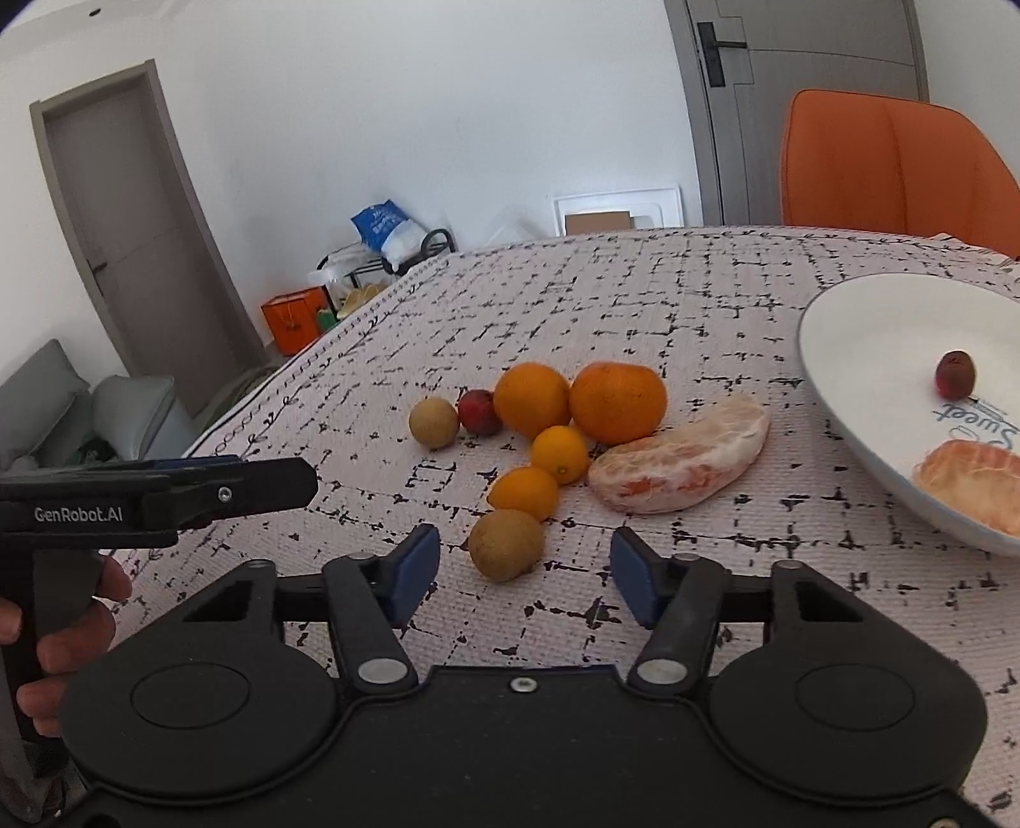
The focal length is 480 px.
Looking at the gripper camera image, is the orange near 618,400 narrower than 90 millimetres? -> Yep
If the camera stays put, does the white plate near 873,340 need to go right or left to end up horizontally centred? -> Left
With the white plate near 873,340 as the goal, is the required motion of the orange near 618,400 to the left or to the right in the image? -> Right
